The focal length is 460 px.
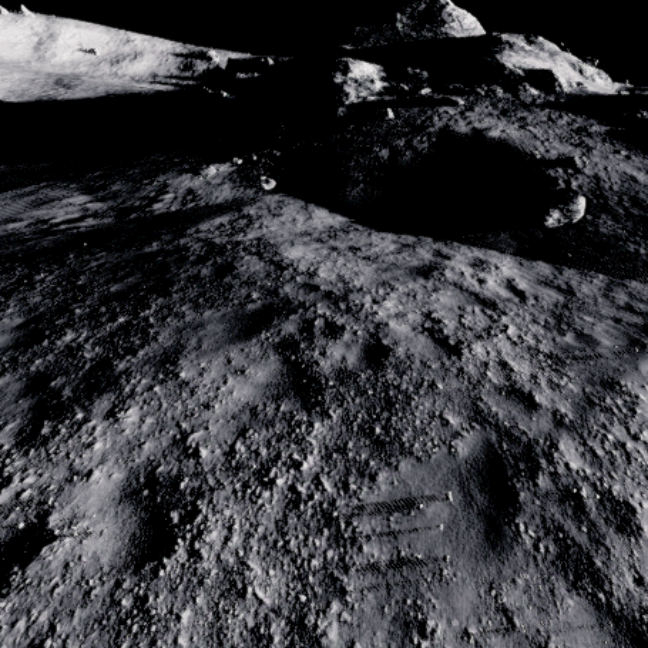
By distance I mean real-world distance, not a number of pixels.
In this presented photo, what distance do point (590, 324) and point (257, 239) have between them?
25.0ft

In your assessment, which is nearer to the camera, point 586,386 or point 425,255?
point 586,386

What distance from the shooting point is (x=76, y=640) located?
140 inches

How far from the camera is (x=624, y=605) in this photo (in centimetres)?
359

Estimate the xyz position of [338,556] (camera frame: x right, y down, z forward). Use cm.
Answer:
(14, 193, 402)

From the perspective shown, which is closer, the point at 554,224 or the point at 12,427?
the point at 12,427

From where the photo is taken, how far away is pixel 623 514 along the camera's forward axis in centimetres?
419

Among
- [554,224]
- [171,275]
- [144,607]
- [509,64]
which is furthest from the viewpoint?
[509,64]

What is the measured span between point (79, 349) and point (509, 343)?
6088mm

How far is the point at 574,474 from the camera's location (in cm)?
453

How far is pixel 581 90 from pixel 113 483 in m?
37.0

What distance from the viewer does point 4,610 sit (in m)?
3.73

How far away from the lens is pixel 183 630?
3.59m

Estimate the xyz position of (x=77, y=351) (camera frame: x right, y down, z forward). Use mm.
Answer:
(-3258, 323, 6547)

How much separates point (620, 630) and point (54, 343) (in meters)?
7.10

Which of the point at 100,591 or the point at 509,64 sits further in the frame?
the point at 509,64

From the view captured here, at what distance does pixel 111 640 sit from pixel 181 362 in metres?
3.14

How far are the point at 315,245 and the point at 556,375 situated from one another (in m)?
6.72

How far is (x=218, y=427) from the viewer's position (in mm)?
5208

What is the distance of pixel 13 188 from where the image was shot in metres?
18.2

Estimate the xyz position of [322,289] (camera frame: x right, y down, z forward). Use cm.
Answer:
(0, -63, 807)

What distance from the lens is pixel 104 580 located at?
3892mm

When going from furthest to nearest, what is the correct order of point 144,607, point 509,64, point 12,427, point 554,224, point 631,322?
point 509,64 > point 554,224 > point 631,322 > point 12,427 > point 144,607
